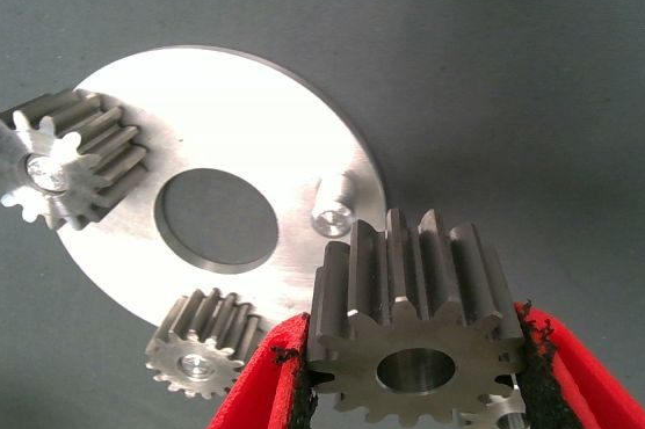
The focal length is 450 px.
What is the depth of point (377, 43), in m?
0.152
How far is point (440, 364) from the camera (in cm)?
9.0
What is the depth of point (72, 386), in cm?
24.8
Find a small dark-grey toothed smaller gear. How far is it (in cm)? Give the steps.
Pixel: (202, 342)
Opposite edges: (174, 391), (234, 293)
Apparent size = √((234 − 174)² + (391 − 293)²) = 115 px
True size ≈ 4.8 cm
Distance = focal length × true size ÷ apparent size = 450 × 4.8 ÷ 115 = 18.8 cm
